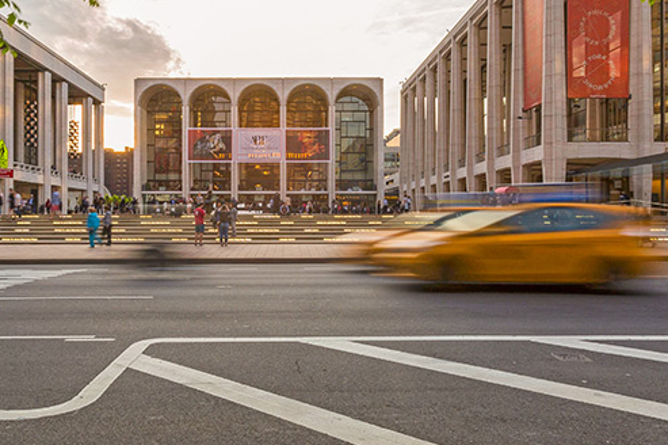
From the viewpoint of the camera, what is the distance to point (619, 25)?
34.5 meters

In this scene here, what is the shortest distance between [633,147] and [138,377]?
37428 millimetres

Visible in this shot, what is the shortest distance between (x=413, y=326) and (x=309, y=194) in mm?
65986

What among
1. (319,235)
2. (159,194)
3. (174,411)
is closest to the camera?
(174,411)

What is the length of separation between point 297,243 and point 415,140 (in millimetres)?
52613

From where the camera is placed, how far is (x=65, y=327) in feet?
21.6

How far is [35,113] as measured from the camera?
52.5m

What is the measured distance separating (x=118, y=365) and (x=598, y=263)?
8144 millimetres

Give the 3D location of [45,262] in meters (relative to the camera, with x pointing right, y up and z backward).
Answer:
(-8.55, -1.18, -15.51)

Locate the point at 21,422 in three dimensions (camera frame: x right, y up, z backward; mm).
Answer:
(-2152, -1365, -3677)

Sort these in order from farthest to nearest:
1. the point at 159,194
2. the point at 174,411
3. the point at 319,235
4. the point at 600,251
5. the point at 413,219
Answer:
the point at 159,194 > the point at 319,235 > the point at 413,219 > the point at 600,251 > the point at 174,411

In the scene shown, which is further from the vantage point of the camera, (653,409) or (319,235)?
(319,235)

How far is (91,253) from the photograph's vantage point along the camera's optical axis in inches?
719

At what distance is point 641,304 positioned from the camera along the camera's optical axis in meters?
8.82

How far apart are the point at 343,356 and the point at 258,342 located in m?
1.02

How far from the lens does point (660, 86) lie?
36502 millimetres

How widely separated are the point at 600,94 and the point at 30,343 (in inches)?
1439

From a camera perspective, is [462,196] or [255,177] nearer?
[462,196]

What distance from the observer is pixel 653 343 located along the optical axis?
6.26 metres

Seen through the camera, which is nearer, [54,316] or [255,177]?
[54,316]

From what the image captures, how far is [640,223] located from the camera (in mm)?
10381

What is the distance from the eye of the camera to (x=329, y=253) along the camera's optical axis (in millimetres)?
18719

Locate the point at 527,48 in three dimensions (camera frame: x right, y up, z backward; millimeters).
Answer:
(13336, 12189, -38338)
